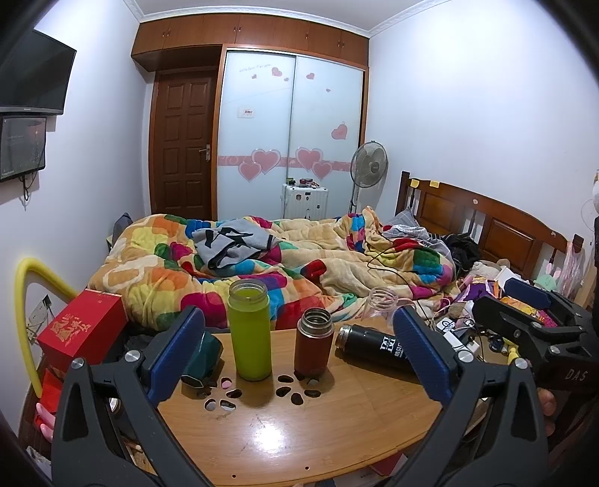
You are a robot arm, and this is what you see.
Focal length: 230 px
Q1. Does the camera see the green cup at (250, 330) at a greater distance than the colourful blanket at (262, 262)? Answer yes or no.
A1. No.

Q2. Is the round wooden table at (300, 431) nearer the camera than the black cup at (374, 347), or is it the reverse? Answer in a sentence.
A2. The nearer one is the round wooden table.

Q3. Distance of the shorter red-brown cup at (313, 343) from the lens? Give it in centimeters. Round it. Tell me briefly.
A3. Somewhere near 33 cm.

Q4. Is the point at (273, 365) or the point at (331, 409) the nearer one? Answer in a sentence.
A4. The point at (331, 409) is in front.

Q5. Does the gap between the lens and the point at (307, 397) exceed 80 cm? Answer yes or no.
A5. No.

